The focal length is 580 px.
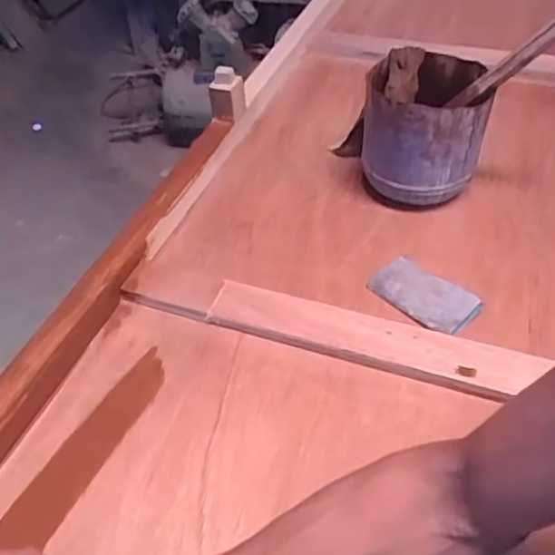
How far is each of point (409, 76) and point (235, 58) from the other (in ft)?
6.565

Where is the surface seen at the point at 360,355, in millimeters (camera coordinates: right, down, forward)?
(84, 79, 589)

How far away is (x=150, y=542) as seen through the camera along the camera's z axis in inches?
18.95

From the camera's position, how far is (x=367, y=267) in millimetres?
690

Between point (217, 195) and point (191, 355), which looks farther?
point (217, 195)

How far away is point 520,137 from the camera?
2.823 ft

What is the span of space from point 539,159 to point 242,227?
438mm

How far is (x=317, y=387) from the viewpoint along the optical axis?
1.907 ft

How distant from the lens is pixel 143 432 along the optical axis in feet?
1.846

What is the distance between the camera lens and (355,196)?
0.777 m

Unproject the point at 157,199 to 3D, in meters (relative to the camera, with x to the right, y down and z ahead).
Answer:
(-0.159, -0.103, 0.768)

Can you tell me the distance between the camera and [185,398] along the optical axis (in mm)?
580

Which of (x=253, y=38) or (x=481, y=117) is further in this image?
(x=253, y=38)

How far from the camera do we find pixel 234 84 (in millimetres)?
826

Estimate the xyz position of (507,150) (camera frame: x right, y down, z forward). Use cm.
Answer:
(33.4, -18.5, 84.2)

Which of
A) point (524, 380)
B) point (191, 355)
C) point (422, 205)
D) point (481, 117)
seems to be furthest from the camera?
point (422, 205)

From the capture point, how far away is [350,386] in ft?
1.900

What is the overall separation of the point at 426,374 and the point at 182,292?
0.283 metres

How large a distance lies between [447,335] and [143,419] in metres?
0.318

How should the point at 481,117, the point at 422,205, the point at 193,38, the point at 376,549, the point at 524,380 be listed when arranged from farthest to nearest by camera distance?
the point at 193,38 → the point at 422,205 → the point at 481,117 → the point at 524,380 → the point at 376,549

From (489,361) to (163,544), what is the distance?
345 mm

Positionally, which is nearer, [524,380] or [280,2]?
[524,380]

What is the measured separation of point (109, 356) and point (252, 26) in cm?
222.0
